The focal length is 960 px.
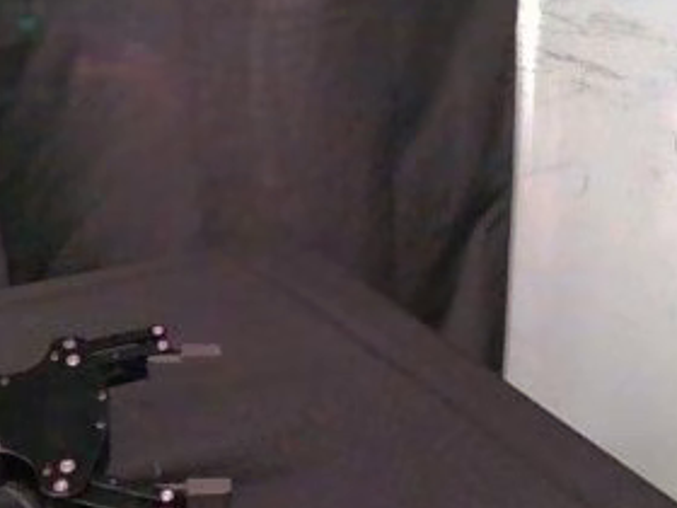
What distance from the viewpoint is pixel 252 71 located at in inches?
34.35

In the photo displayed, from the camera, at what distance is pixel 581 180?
0.984 meters

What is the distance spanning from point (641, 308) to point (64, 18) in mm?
588

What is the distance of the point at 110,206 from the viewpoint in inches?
34.12

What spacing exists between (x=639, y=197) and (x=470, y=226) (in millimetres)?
198

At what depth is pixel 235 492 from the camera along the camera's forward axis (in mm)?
543

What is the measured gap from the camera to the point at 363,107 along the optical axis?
93.2 cm

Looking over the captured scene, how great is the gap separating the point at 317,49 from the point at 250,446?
43.1 cm

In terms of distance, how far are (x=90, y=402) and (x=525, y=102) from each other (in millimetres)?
734

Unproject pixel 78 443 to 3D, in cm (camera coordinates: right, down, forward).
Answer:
(-10.8, 7.9, 39.0)

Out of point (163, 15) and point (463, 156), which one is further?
point (463, 156)

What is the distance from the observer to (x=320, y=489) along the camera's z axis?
0.545 meters

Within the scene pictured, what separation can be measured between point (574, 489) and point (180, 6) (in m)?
0.522

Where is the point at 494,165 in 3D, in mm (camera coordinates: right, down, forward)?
(167, -92, 1041)

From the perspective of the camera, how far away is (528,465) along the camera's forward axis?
568 mm

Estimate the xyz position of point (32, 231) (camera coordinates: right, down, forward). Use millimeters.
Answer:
(-266, -19, 836)

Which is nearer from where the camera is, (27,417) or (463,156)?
(27,417)

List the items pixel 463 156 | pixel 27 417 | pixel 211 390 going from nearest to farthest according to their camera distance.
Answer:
pixel 27 417 < pixel 211 390 < pixel 463 156

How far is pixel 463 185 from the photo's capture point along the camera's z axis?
3.357 feet

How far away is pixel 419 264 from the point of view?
1027mm

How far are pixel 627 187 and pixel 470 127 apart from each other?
0.572 feet

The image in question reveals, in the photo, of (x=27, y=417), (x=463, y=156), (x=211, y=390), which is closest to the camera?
(x=27, y=417)
